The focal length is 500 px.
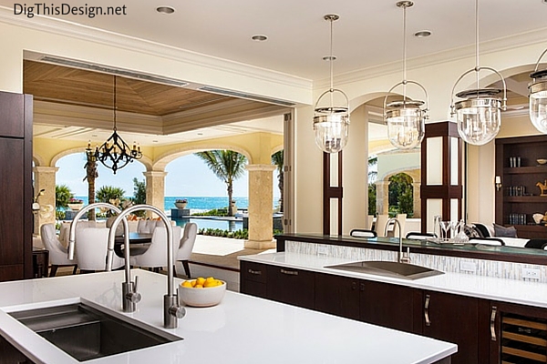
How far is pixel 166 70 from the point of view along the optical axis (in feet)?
17.4

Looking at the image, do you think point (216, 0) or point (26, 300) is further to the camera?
point (216, 0)

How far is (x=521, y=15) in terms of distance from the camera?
14.3ft

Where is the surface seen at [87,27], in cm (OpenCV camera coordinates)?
(-170, -141, 459)

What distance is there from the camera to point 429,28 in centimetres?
469

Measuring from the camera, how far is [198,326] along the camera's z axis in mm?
1937

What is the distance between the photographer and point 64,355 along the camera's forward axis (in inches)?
62.6

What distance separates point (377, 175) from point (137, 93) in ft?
27.0

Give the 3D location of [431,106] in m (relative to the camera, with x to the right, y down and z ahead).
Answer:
(1.79, -0.85, 5.68)

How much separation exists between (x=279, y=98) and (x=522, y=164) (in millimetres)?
5847

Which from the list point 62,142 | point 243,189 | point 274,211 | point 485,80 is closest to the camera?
point 485,80

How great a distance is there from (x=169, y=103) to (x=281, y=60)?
327cm

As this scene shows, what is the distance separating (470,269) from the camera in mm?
3318

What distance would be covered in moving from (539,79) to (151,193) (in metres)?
13.3

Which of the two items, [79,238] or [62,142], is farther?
[62,142]

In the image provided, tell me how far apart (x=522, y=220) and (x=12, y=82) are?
898cm

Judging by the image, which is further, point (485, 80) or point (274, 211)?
point (274, 211)

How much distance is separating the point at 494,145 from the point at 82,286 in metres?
9.15

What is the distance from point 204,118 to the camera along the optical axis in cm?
898

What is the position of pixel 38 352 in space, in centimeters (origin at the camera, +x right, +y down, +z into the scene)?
(-76, 55, 162)

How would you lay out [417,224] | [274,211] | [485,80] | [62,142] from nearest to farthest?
[485,80], [417,224], [62,142], [274,211]

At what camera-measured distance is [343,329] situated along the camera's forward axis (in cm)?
190

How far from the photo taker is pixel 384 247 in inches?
151
